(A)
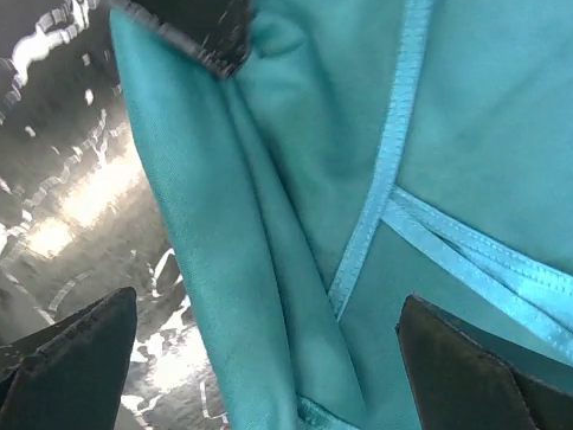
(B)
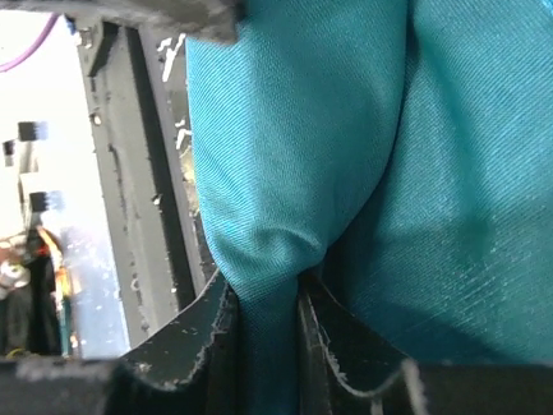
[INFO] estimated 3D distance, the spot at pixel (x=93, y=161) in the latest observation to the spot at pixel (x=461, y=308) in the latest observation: 14 inches
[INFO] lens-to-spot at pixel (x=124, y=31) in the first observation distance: 6 inches
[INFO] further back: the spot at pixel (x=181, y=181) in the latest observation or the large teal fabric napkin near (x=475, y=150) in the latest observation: The spot at pixel (x=181, y=181) in the latest observation
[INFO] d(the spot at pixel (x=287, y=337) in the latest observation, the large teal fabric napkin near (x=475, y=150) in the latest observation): 2 inches
